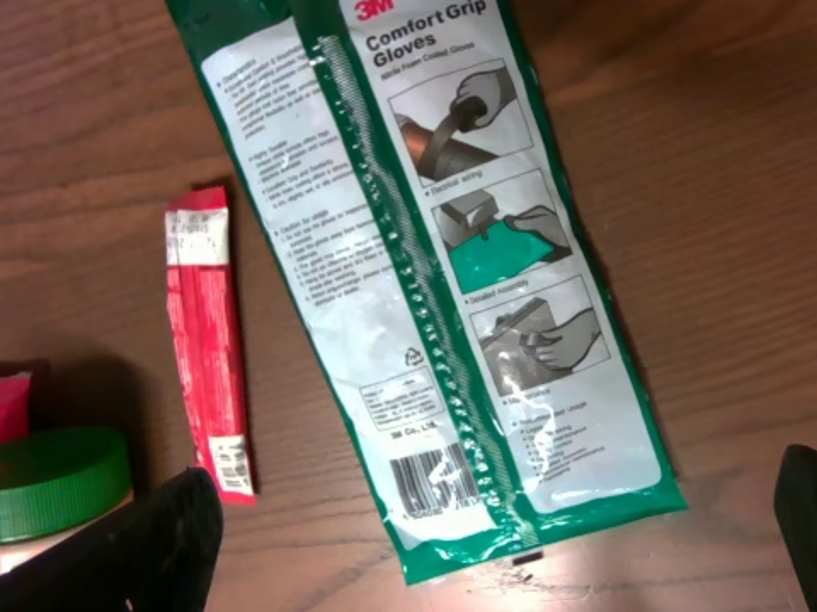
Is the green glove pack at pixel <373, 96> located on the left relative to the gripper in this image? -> Yes.
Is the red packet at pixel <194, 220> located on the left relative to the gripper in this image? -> Yes.
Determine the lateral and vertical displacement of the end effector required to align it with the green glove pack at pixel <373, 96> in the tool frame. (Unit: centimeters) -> It's 4.6 cm to the left and 5.5 cm up.
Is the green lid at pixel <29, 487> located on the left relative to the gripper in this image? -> Yes.
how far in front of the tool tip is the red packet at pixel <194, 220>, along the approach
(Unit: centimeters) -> 16.6 cm from the fingertips.
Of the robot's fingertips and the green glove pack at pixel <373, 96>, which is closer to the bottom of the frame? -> The robot's fingertips are closer to the bottom edge than the green glove pack at pixel <373, 96>.
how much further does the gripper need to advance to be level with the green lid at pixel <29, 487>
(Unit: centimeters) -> That'd be 9.8 cm.
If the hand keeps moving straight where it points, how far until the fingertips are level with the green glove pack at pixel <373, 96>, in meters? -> Estimated 0.167 m.
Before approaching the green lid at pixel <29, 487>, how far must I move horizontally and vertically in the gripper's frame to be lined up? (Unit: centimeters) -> The in-plane displacement from the gripper axis to the green lid at pixel <29, 487> amounts to 18.6 cm to the left and 9.0 cm down.
